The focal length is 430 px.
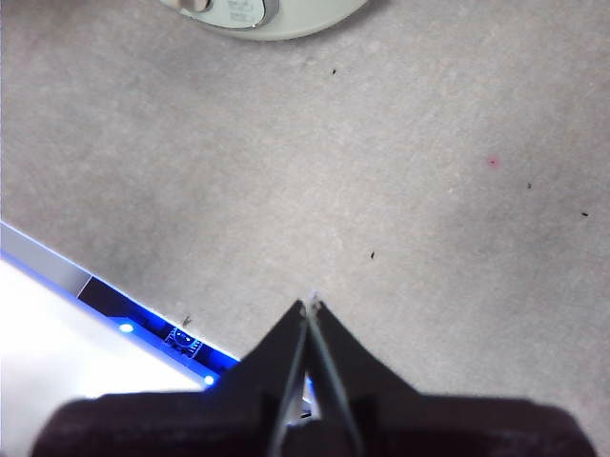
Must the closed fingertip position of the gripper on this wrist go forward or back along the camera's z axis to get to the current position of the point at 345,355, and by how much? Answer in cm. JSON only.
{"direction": "back", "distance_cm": 4.0}

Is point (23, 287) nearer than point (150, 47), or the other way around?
point (23, 287)

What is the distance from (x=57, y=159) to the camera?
369 millimetres

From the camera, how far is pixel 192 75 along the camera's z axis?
0.381 metres

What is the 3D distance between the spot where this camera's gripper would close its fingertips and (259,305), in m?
0.232

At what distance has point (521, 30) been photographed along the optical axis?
39.3cm

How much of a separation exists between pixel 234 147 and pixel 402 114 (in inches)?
5.94

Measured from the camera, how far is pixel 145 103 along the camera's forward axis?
14.85 inches

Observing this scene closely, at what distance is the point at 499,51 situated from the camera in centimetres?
39.0

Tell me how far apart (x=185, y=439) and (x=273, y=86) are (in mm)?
363

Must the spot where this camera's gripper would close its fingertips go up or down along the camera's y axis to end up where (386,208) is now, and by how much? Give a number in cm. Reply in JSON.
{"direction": "up", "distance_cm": 4.2}

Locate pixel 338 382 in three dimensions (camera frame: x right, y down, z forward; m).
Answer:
(0.005, 0.030, 0.083)

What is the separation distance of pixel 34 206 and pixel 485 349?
39.5 centimetres

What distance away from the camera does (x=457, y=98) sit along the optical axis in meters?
0.384

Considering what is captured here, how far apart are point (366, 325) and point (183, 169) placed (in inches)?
8.05

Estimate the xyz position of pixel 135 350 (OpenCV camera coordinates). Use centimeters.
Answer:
(-14.4, 10.1, 35.1)

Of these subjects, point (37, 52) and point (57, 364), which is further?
point (37, 52)

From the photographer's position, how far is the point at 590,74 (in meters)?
0.389

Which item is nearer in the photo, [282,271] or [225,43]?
[282,271]

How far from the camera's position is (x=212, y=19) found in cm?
32.0

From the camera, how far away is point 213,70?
38.3 centimetres

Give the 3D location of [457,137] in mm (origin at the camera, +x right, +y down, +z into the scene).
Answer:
(127, -79, 380)

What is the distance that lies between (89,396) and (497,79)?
43.8 centimetres

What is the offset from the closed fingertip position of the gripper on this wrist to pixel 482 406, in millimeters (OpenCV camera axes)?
(23, -2, -77)

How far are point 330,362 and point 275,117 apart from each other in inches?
12.45
